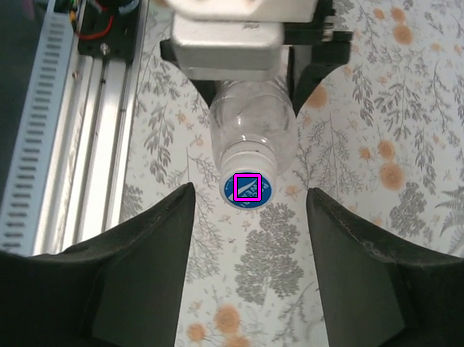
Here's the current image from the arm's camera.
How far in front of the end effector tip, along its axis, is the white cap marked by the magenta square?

0.4 inches

